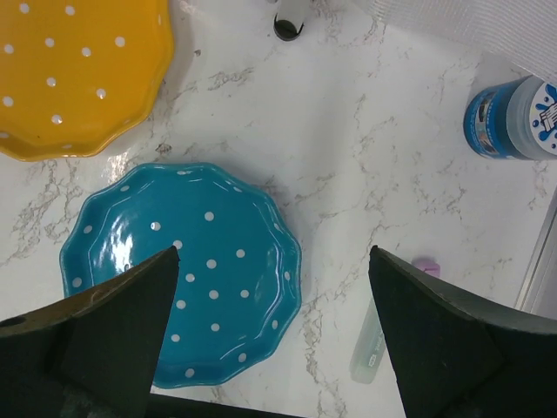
- Scanning the photo from its right edge to its left, does the centre come after or before the orange plate at (83,63)?
- Before
- Which image half, right or left, should the arm drop a lid in so it is on the other side from the part of the orange plate at (83,63)?
- Right
